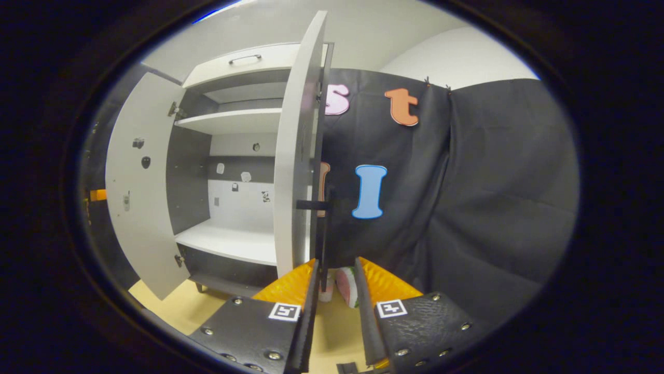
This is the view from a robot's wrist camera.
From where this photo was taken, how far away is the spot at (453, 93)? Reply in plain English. Looking through the camera, the spot at (453, 93) is about 639 mm away.
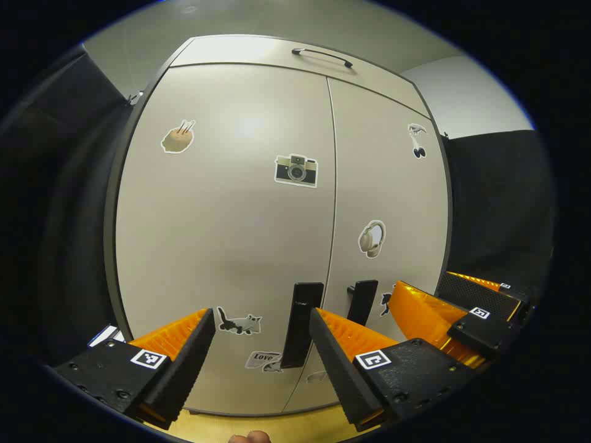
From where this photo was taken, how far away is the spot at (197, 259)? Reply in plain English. Looking through the camera, the spot at (197, 259) is about 184 mm away.
